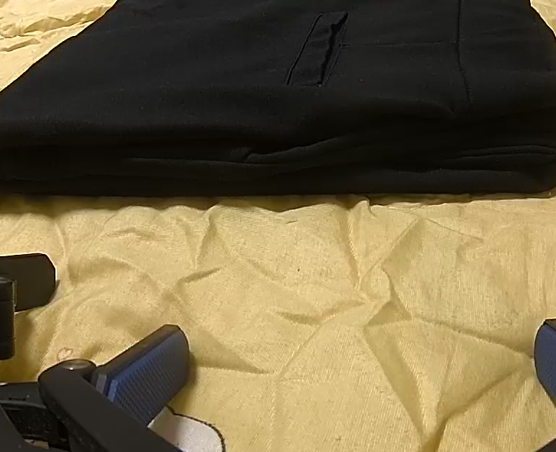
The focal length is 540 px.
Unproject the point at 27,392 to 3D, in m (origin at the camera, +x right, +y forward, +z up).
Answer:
(-0.047, 0.088, -0.030)

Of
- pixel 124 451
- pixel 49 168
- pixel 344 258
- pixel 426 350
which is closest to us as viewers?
pixel 124 451

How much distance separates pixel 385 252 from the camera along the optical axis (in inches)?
6.78

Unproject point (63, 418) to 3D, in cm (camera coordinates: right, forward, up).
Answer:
(-3.5, 7.7, -3.0)

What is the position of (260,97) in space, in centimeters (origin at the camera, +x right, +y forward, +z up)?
(-0.7, 20.1, 4.9)

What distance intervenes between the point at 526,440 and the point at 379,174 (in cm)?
11.1

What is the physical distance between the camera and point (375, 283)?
162mm

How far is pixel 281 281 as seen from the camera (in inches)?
6.63

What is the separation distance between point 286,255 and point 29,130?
0.388ft

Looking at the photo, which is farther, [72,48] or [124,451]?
[72,48]

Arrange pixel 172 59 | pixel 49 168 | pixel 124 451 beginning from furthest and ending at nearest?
pixel 172 59
pixel 49 168
pixel 124 451

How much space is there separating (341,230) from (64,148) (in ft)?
0.38

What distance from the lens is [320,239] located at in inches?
7.14

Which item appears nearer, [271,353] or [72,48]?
[271,353]

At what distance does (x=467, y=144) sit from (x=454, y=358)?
9.1cm

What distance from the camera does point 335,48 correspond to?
9.53 inches

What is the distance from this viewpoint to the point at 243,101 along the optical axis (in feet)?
0.66

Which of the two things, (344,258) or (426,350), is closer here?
(426,350)

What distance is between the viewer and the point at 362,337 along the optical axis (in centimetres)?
14.5

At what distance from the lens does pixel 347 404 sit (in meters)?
0.13

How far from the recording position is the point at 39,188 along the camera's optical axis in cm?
21.1

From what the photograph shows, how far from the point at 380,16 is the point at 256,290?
167 mm

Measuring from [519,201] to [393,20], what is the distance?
0.397 ft
